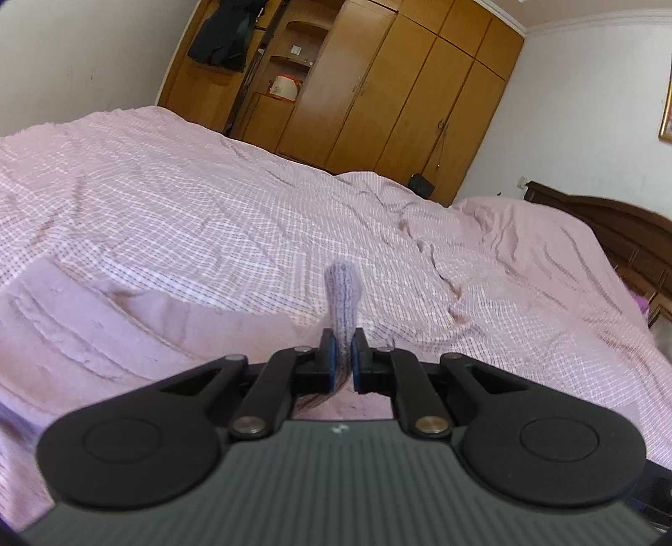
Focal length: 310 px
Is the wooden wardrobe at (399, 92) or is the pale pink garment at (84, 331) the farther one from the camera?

The wooden wardrobe.

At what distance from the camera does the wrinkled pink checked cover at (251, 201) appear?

60 centimetres.

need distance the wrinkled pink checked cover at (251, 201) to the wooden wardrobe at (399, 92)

248 centimetres.

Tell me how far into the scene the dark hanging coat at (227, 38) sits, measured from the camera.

241 centimetres.

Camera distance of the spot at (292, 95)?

259 centimetres.

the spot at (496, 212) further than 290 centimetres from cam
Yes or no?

No.

